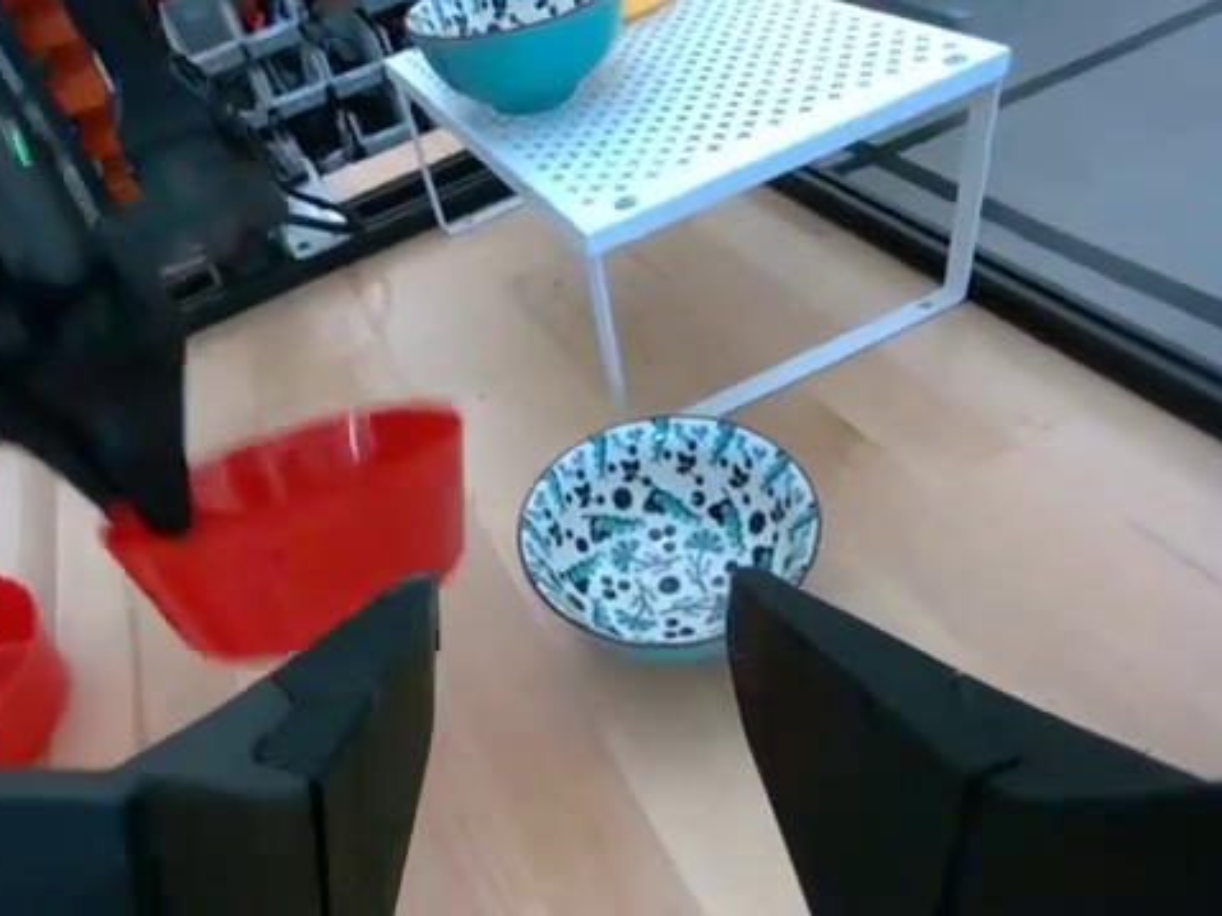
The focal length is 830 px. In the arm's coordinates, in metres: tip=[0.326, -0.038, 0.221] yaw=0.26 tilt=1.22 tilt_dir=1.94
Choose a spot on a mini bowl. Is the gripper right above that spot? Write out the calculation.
Mini bowl: pixel (511, 49)
Where the gripper would land: below the image
Offset right in the image ≈ -0.013 m
Offset up in the image ≈ 0.352 m
Image right, in the arm's axes = (cos(yaw), sin(yaw)) = (cos(0.26), sin(0.26)) = (0.966, 0.257)
Image up, in the arm's axes = (-sin(yaw), cos(yaw)) = (-0.257, 0.966)
Move = offset right × image right + offset up × image up = -0.013 × (0.966, 0.257) + 0.352 × (-0.257, 0.966) = (-0.103, 0.337) m
Target = tip + move = (0.326, -0.038) + (-0.103, 0.337) = (0.223, 0.299) m
Length of the move = √((-0.103)² + 0.337²) = 0.352 m
Lined up (within 0.02 m)? 0.352 ≥ 0.02, so no
